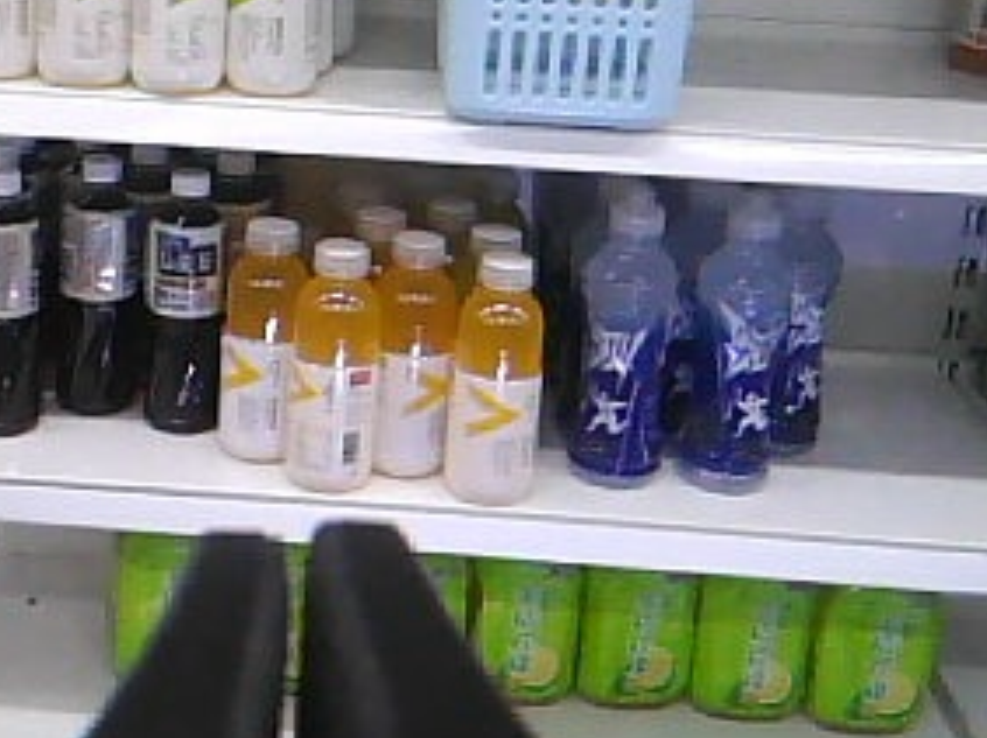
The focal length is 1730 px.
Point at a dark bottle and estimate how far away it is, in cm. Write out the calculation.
Location: (183, 274)
Edges: (183, 169), (183, 431)
Size in the image = 431 - 169 = 262 px
Actual size ≈ 18.4 cm
Depth = focal length · actual size / size in the image = 1730 · 18.4 / 262 = 121.5 cm
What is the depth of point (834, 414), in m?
1.328
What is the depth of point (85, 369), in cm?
121.8
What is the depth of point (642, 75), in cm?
101.6
